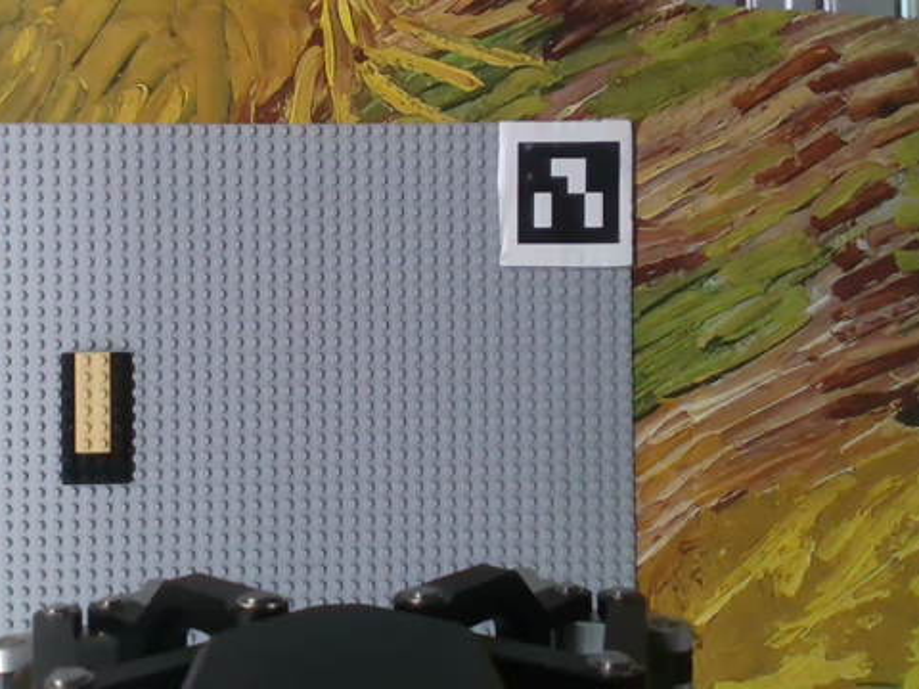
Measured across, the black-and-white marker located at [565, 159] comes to 6.5 cm.
